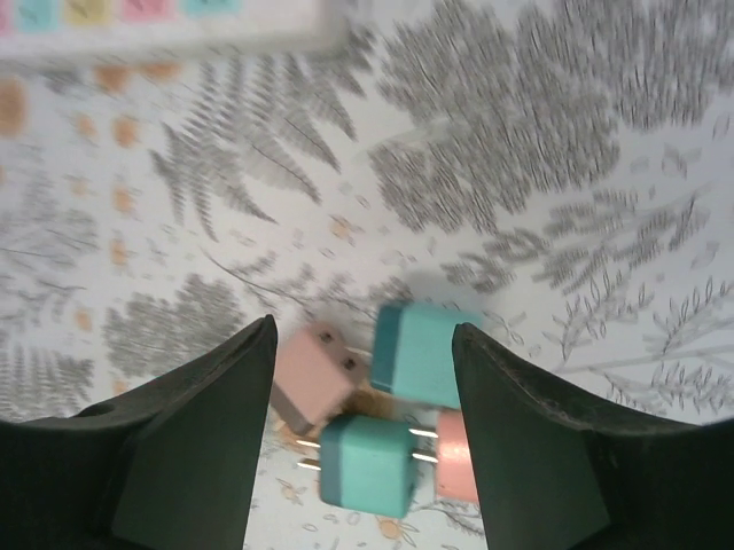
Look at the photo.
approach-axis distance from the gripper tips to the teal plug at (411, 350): 2.1 centimeters
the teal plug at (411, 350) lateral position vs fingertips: right by 2.0 centimeters
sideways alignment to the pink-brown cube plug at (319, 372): left by 2.3 centimeters
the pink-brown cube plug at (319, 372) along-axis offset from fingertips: 2.2 centimeters
